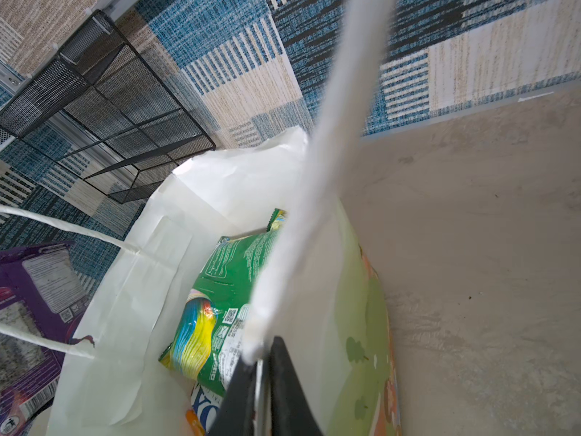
How far apart are the spot at pixel x=227, y=351 and the spot at pixel x=555, y=322 in real space, point to point in centimeters? Return JSON.
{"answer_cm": 31.3}
Estimate how far the spot at pixel x=553, y=202 lies from the spot at pixel x=241, y=349 in the physical scene. (in centimeters) Return JSON.
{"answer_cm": 40.4}
Quick one: depth of the spot at pixel x=403, y=114 in centimeters? Return JSON.
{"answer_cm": 49.8}
What's the distance to the spot at pixel x=461, y=87 from the camera position in centimeters? Return JSON.
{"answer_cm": 44.9}
Is the spot at pixel x=241, y=349 in excess of 20cm from the lens? Return JSON.
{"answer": false}
